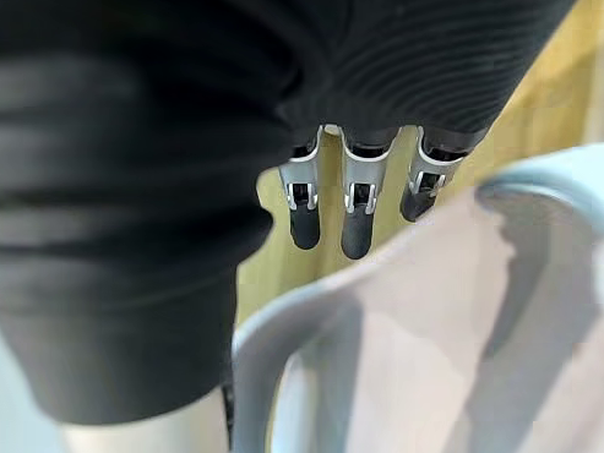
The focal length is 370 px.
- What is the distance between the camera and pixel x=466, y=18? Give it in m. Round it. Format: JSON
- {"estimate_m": 0.05}
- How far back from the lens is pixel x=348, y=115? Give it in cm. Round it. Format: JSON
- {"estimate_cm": 7}
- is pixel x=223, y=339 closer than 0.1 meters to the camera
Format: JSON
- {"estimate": true}
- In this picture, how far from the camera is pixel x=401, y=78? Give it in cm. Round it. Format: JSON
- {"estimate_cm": 6}
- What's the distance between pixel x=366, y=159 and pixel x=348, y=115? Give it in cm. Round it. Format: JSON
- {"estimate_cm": 5}
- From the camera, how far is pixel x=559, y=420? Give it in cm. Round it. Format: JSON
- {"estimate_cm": 11}
